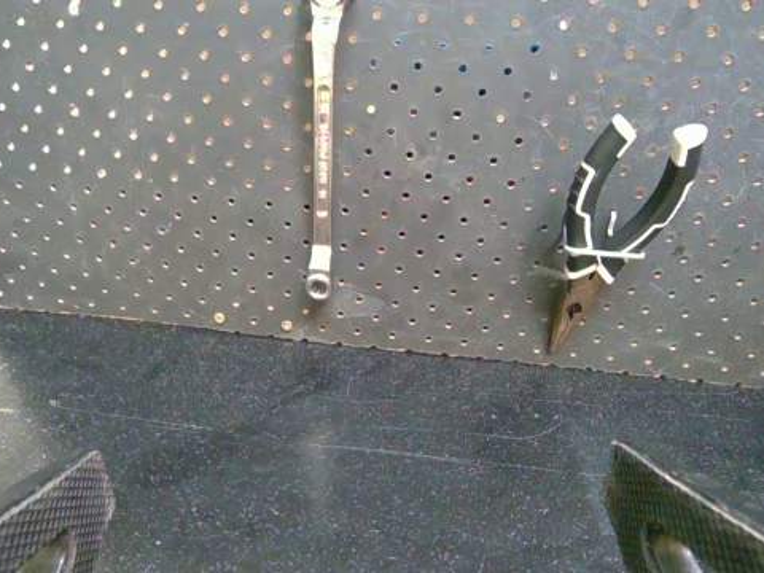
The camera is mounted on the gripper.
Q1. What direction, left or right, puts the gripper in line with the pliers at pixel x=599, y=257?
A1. right

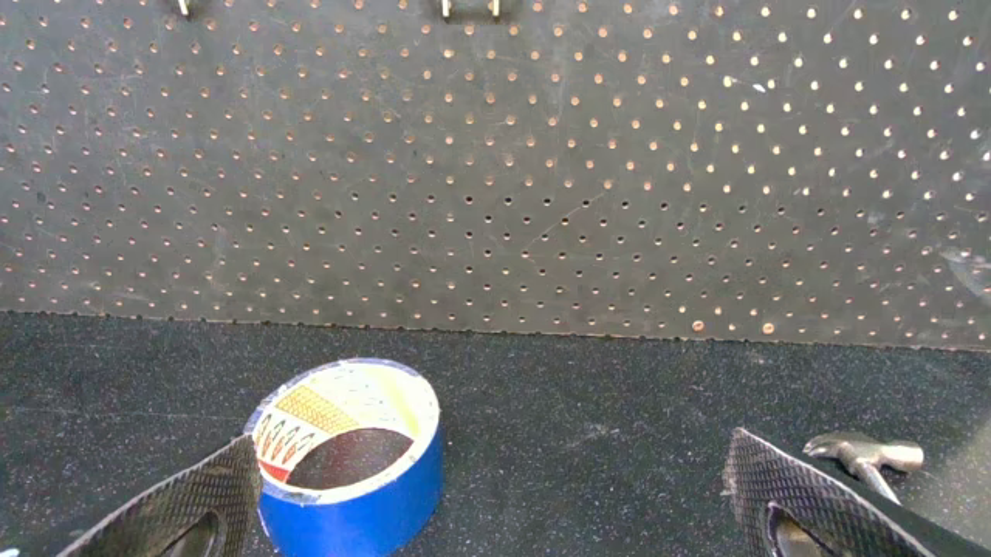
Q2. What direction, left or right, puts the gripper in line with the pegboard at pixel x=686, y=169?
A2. right

